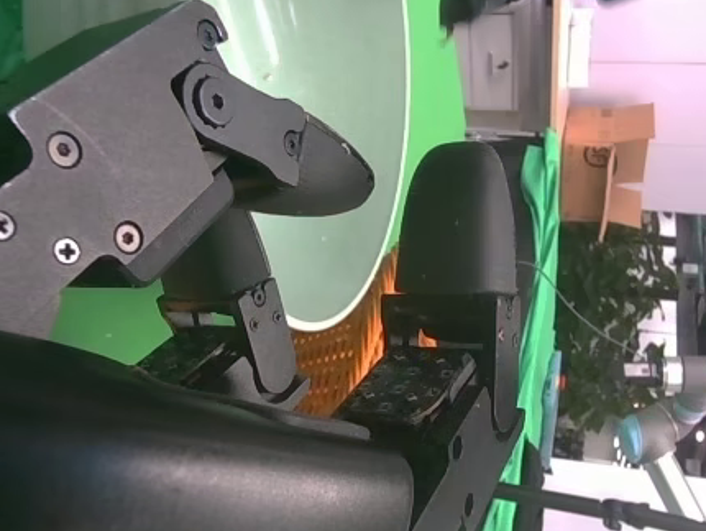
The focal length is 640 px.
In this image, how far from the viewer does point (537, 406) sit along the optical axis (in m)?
1.477

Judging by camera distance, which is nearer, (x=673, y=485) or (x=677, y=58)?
(x=673, y=485)

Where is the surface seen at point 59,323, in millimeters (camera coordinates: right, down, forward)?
(-112, 23, 256)

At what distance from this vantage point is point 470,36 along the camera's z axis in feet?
7.659

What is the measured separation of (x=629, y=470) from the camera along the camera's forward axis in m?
2.013

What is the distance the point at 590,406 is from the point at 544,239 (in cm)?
384.8

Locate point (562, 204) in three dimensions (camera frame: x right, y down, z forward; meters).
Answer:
(0.900, -0.261, 2.691)

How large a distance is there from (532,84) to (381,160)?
7.402 ft

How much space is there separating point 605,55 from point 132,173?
2777mm

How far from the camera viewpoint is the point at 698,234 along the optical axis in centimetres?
559.1

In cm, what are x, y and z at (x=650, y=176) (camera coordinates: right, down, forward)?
(137.4, -41.2, 284.7)

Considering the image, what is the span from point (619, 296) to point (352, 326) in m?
5.110

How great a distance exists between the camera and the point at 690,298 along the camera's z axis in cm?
565.0

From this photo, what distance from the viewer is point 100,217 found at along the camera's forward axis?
7.7 cm

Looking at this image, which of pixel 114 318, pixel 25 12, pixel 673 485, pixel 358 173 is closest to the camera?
pixel 358 173

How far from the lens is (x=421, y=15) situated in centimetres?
68.4

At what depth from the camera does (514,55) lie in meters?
2.343

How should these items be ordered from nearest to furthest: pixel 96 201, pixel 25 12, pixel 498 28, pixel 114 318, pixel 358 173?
pixel 96 201 → pixel 358 173 → pixel 25 12 → pixel 114 318 → pixel 498 28

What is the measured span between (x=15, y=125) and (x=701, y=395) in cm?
139.9

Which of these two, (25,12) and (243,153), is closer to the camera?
(243,153)

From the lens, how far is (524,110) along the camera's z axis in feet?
8.141

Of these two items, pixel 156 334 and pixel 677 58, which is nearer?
pixel 156 334

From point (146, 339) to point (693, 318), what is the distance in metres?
6.295
